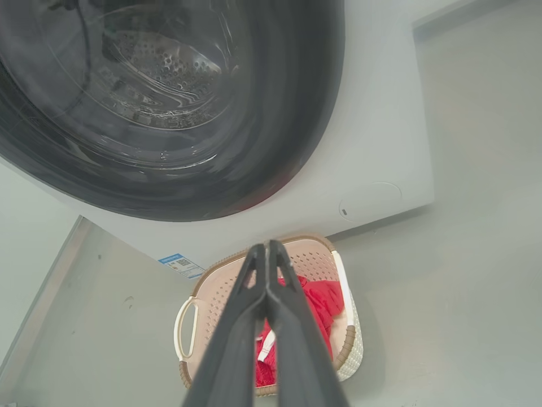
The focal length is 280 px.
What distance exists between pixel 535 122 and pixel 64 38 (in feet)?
2.456

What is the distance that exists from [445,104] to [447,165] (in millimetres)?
176

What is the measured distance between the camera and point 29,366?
798mm

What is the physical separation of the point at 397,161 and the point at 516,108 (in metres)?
0.309

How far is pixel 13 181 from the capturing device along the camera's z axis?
37.51 inches

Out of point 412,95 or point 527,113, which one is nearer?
point 412,95

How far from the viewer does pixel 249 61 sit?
0.993 ft

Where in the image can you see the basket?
(215, 289)

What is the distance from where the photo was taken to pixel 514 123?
1.711 feet

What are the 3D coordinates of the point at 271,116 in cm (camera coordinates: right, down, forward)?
(0.0, -10.4, 34.2)

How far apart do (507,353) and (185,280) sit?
0.677 m

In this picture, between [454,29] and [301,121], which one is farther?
[454,29]

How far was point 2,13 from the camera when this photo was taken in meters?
0.275

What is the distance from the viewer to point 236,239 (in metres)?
0.575

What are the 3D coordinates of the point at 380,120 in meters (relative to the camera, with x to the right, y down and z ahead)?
(0.147, -0.111, 0.383)

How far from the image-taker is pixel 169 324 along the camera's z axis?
66.9cm

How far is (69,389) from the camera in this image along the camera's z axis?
674mm
